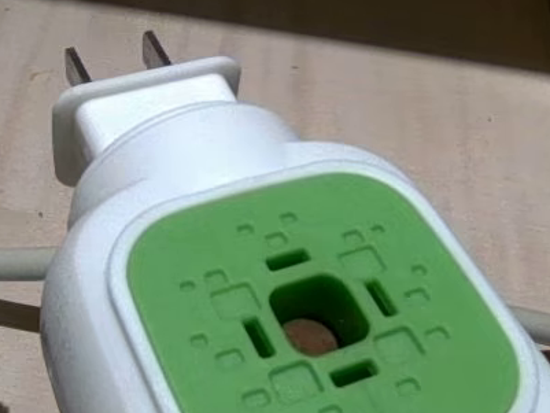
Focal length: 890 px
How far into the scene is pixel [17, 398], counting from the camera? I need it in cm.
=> 17.2
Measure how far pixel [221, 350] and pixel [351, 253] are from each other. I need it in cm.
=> 2.0
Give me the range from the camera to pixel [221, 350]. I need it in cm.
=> 8.6
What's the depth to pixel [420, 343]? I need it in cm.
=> 9.1
